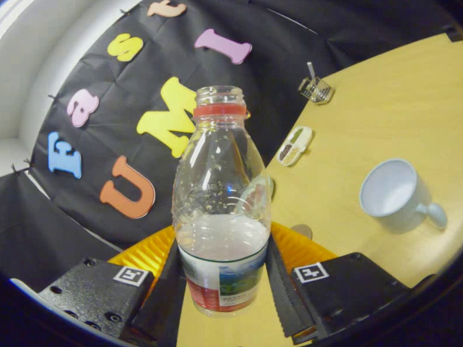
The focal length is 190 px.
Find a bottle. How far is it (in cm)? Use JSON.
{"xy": [221, 181], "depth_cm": 9.1}
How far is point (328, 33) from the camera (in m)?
0.713
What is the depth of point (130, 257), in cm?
8.4
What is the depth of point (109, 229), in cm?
86.5
